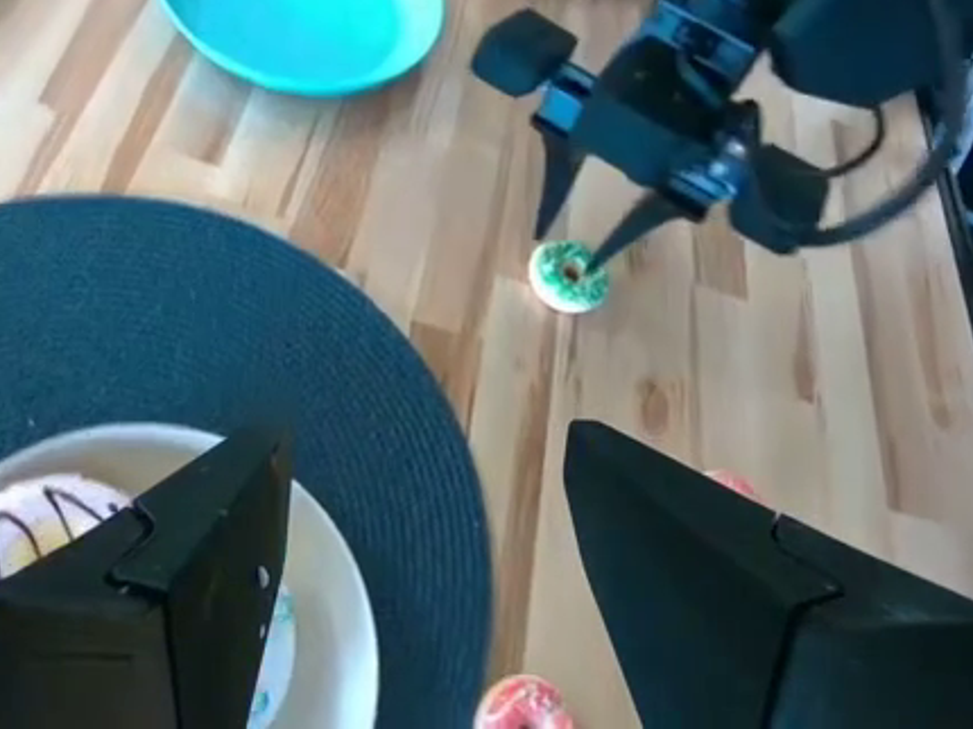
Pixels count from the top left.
Q: What's the donut at column 571, row 288's width (centimeters)?
A: 5.0 cm
Q: What's the depth of the donut at column 571, row 288 in this frame (centimeters)?
A: 45.3 cm
